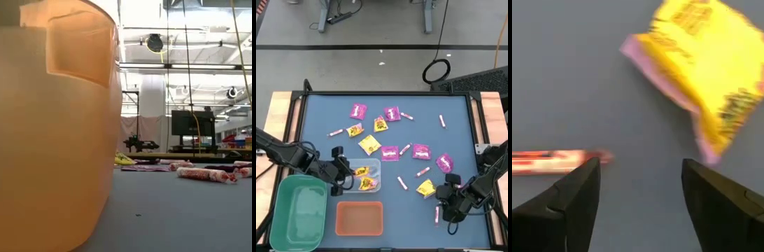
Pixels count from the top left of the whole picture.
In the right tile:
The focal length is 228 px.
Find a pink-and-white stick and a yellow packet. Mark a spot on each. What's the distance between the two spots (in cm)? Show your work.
Pink-and-white stick: at (522, 162), depth: about 12.3 cm
Yellow packet: at (714, 59), depth: about 10.6 cm
Offset in the image plane: about 11.0 cm
Depth offset = 12.3 - 10.6 = 1.7 cm
Total distance = sqrt(offset in the image plane^2 + depth offset^2) = sqrt(11.0^2 + 1.7^2) = 11.1 cm
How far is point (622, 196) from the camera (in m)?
0.127
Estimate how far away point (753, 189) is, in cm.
12.2
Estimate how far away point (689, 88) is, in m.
0.100
